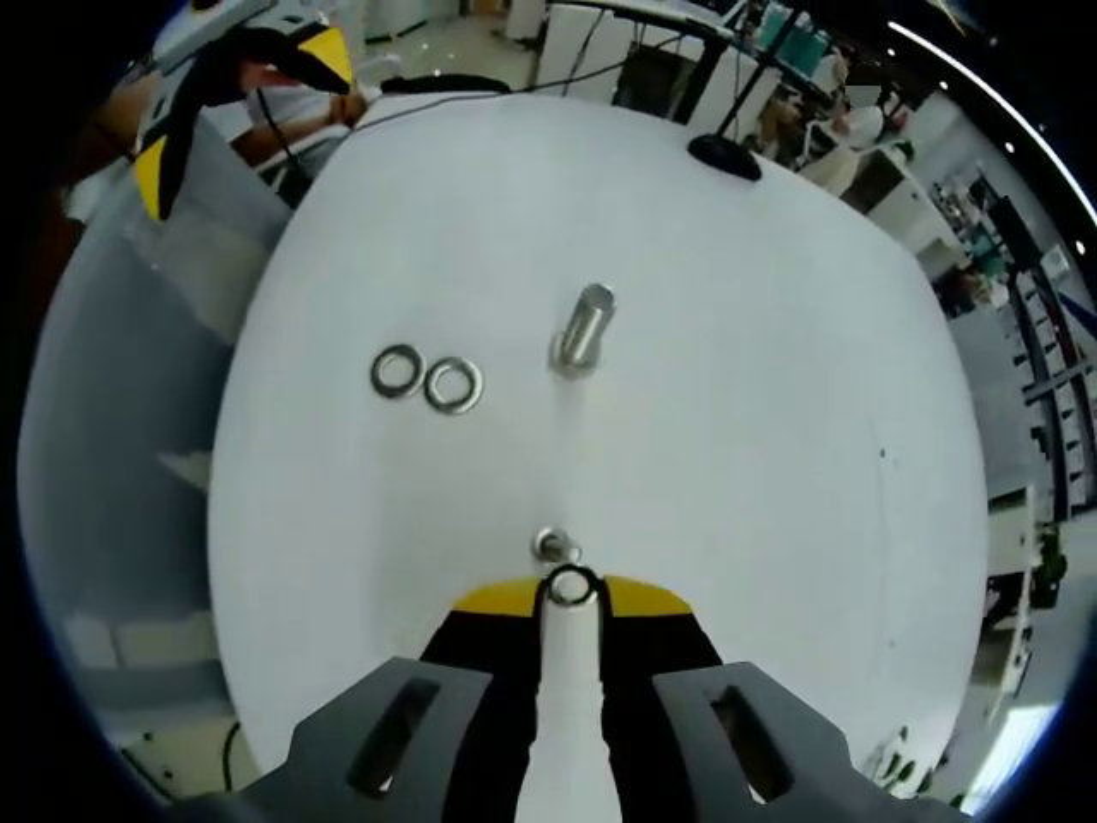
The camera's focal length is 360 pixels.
<question>Give your best guess for how wide the small washer near (451, 364) is.</question>
<answer>34 mm</answer>
